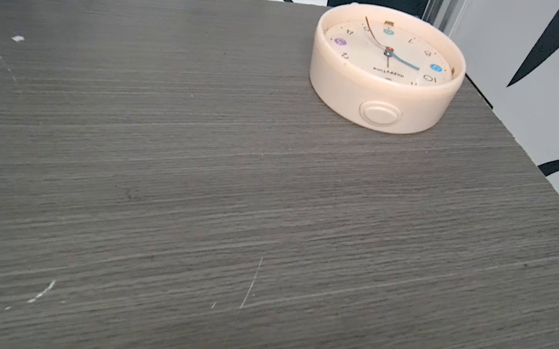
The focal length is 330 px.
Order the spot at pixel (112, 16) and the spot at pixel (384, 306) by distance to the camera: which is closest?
the spot at pixel (384, 306)

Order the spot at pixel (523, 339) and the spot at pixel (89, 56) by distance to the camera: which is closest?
the spot at pixel (523, 339)

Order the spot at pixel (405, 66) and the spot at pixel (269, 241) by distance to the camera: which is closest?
the spot at pixel (269, 241)

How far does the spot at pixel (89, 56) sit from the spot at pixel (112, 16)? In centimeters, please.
7 centimetres

